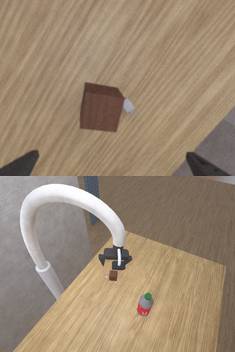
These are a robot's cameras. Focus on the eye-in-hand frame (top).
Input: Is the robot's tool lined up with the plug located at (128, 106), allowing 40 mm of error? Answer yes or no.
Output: Yes
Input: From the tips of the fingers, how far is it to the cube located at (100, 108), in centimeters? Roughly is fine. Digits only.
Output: 8
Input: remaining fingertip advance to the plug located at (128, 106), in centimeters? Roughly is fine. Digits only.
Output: 12
